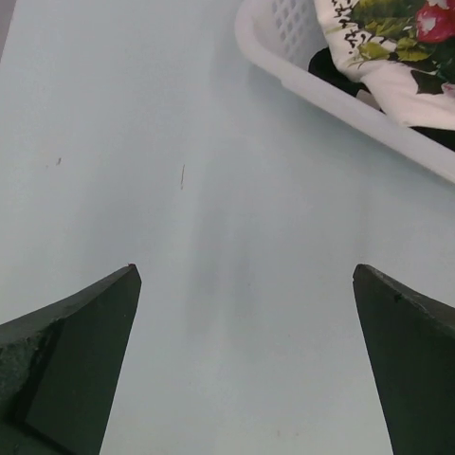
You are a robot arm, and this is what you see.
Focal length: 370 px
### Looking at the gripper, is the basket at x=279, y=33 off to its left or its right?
Right

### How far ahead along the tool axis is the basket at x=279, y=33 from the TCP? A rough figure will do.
~23 cm

